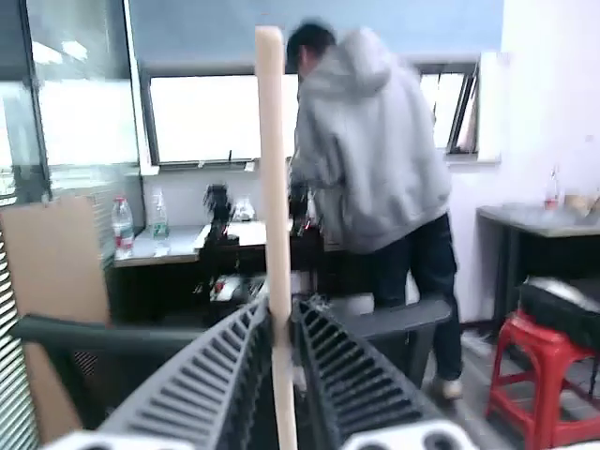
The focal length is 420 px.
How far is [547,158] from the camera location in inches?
86.36

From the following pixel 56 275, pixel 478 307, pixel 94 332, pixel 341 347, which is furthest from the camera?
pixel 478 307

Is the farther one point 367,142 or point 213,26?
point 213,26

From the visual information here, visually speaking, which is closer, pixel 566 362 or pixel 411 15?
pixel 566 362

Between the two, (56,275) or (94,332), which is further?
(56,275)

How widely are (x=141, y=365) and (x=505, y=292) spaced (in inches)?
82.94

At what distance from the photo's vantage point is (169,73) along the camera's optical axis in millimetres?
1815

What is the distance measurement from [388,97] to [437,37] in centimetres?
94.8

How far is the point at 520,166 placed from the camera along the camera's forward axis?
219.2cm

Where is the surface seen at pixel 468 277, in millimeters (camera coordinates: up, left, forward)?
(-281, -907, 2282)

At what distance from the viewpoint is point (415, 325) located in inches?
18.87

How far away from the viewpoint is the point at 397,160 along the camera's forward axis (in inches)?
50.76

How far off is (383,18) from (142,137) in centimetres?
118.8

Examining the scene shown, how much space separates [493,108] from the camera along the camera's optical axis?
83.54 inches

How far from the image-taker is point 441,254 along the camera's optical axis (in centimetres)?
153.6

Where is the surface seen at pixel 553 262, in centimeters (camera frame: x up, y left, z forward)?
(-18.6, -126.8, 212.1)

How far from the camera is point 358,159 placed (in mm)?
1261

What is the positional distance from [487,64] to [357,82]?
48.16 inches

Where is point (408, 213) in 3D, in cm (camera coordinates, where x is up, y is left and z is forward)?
(3.9, -34.5, 134.0)

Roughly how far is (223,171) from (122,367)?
57.62 inches

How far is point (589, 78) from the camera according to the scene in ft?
6.976

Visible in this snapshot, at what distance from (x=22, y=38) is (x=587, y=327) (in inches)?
69.70

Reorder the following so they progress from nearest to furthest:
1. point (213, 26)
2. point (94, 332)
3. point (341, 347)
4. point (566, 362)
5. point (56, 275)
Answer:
point (341, 347) → point (94, 332) → point (56, 275) → point (566, 362) → point (213, 26)
